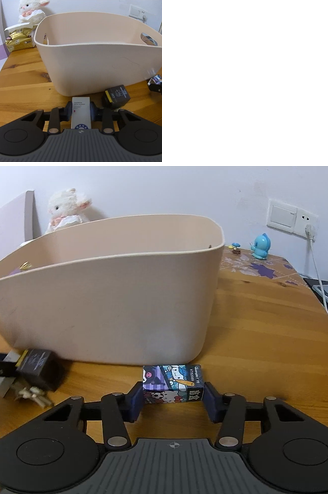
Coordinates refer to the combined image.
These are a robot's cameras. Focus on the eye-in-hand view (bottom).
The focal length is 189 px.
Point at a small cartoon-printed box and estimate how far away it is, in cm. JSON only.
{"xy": [173, 383], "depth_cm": 13.0}
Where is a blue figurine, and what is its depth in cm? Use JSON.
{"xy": [260, 246], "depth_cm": 39.6}
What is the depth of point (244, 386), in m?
0.168
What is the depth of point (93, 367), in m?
0.183
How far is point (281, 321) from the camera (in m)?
0.237
